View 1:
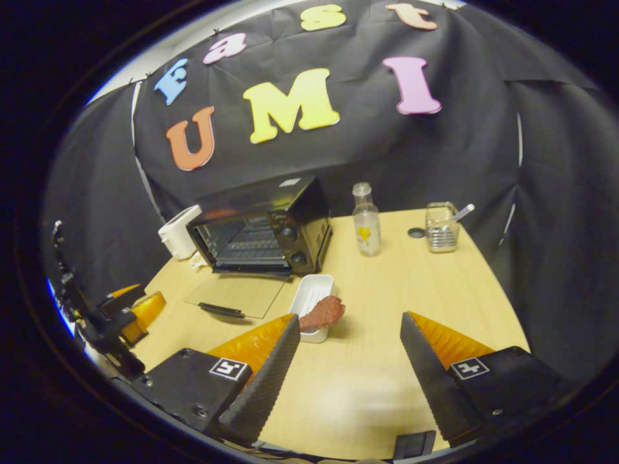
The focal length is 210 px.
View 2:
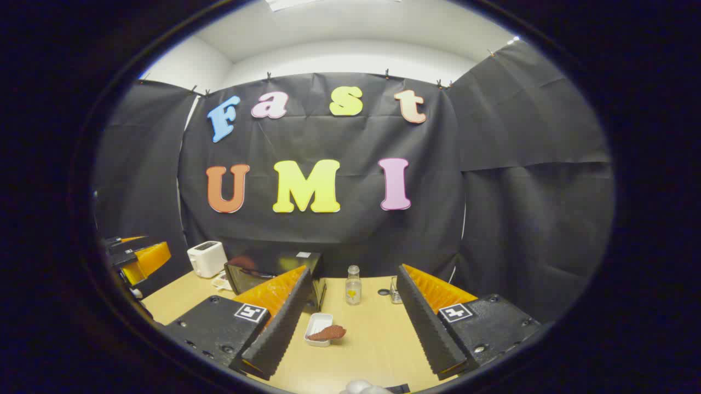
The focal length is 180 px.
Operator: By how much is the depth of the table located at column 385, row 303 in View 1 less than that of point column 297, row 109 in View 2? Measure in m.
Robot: 0.520
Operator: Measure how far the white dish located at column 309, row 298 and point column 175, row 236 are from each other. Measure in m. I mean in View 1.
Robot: 0.667
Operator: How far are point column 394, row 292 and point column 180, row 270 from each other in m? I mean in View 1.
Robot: 0.778
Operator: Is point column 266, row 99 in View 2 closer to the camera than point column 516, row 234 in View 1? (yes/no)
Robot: No.
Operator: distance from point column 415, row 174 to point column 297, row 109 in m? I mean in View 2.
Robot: 0.807
